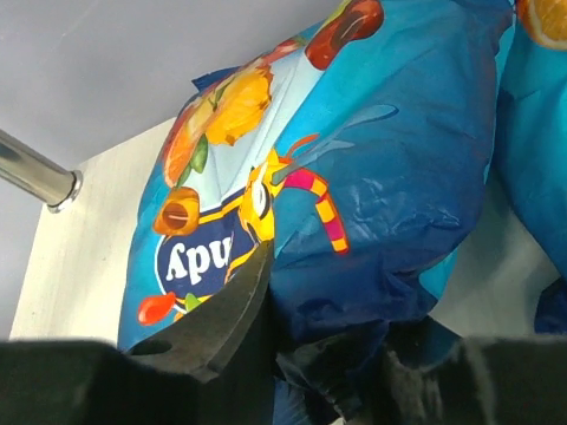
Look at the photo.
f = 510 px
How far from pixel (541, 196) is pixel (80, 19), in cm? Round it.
~31 centimetres.
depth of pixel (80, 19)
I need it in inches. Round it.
~13 inches.
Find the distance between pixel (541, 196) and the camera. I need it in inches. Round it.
~6 inches.
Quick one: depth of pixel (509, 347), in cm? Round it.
~3 centimetres.
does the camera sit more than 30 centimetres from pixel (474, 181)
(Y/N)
N.
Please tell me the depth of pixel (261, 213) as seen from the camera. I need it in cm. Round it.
~15 centimetres.
